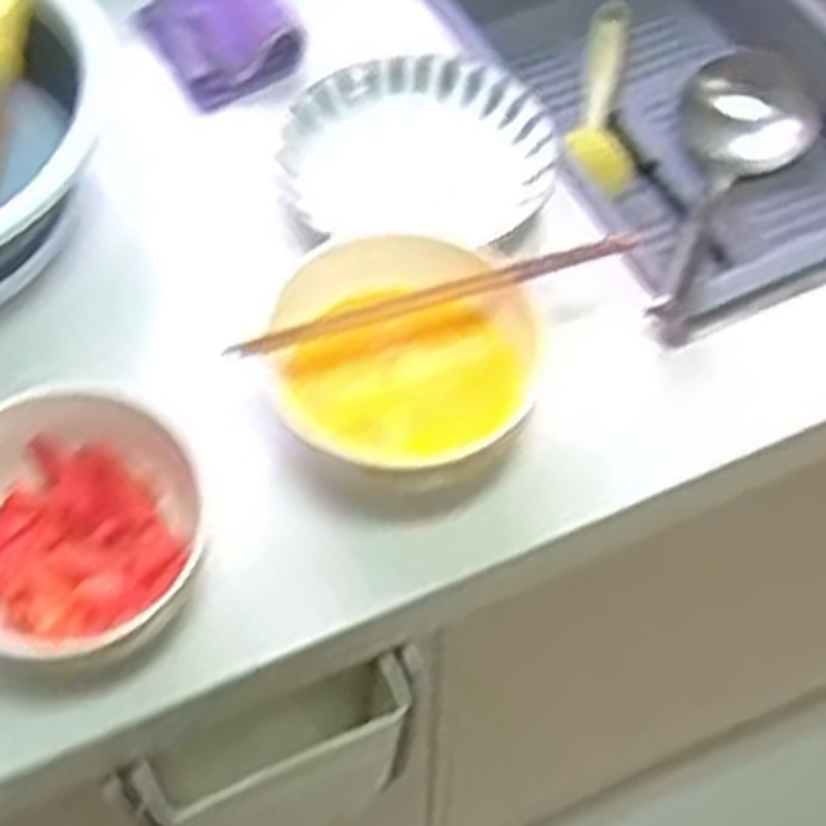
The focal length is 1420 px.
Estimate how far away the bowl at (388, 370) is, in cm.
79.0
